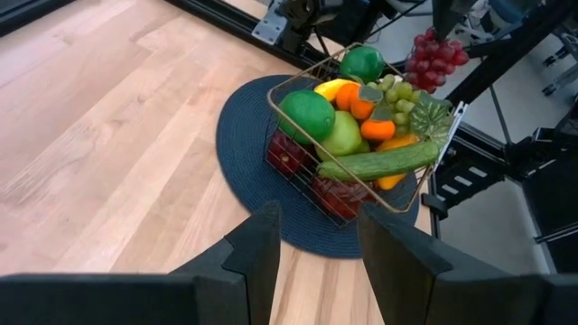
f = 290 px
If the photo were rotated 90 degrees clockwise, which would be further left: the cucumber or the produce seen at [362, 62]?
The cucumber
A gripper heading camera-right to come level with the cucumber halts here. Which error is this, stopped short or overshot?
Stopped short
